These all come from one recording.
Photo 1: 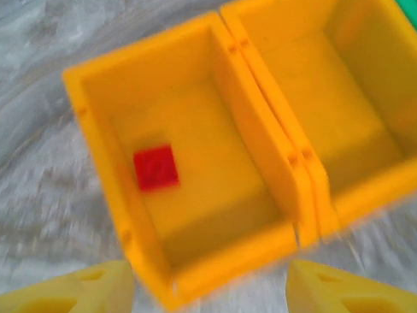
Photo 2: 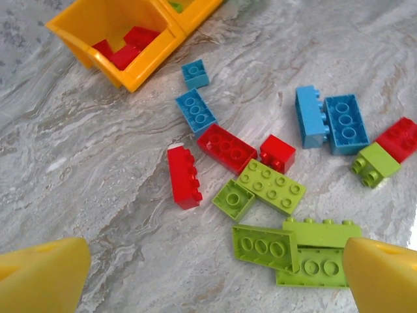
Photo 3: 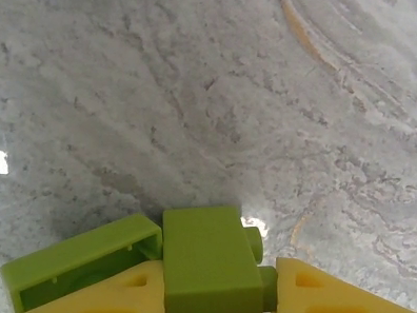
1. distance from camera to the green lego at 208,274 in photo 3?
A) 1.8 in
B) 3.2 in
B
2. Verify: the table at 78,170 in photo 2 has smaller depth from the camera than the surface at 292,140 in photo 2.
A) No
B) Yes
A
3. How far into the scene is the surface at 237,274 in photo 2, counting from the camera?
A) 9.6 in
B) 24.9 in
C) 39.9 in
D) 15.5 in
A
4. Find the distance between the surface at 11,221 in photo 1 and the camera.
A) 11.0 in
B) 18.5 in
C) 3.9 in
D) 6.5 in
A
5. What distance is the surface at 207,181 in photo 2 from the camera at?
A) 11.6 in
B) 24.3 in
A
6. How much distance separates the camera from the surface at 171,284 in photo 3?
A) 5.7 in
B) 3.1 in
B
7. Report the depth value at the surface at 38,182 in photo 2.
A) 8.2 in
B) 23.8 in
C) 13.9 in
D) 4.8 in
C
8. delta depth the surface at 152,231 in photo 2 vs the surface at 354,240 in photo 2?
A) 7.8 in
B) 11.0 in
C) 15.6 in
A
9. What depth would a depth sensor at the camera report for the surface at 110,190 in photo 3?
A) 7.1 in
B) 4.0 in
B
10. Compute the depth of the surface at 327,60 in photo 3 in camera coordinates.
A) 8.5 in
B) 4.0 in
B
